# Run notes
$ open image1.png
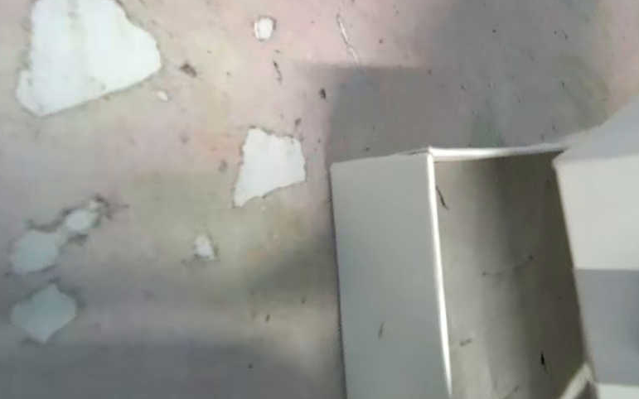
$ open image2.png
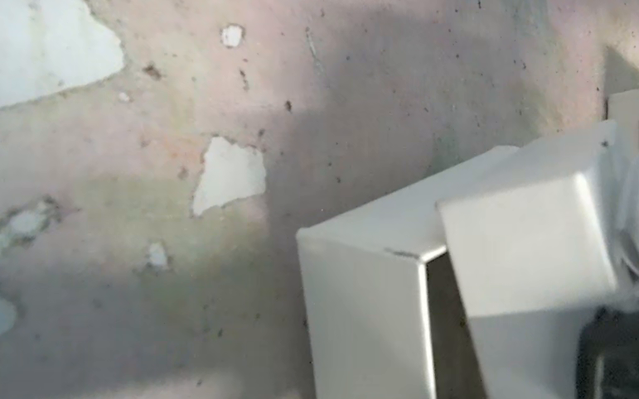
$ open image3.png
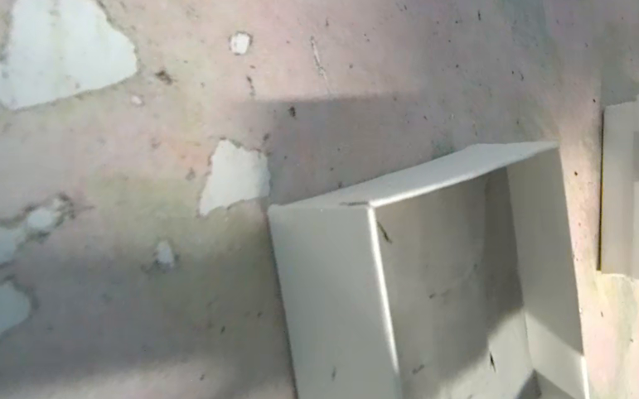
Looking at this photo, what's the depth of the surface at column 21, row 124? 9.2cm.
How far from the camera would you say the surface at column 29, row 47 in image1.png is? 9.0cm.
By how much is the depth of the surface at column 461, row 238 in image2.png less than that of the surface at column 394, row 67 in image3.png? 5.0cm.
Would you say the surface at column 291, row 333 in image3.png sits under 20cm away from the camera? Yes.
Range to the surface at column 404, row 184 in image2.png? 13.8cm.
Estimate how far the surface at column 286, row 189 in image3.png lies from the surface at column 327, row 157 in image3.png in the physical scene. 1.2cm.
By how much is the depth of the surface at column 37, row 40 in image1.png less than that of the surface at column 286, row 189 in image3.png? 2.9cm.
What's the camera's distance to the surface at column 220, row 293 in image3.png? 11.2cm.
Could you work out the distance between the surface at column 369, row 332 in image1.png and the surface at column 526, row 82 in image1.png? 8.6cm.
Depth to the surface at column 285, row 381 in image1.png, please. 11.3cm.
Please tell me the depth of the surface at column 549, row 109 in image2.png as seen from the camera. 18.5cm.
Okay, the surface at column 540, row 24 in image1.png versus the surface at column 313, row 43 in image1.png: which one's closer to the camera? The surface at column 313, row 43 in image1.png.
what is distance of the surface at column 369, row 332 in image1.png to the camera 11.3cm.
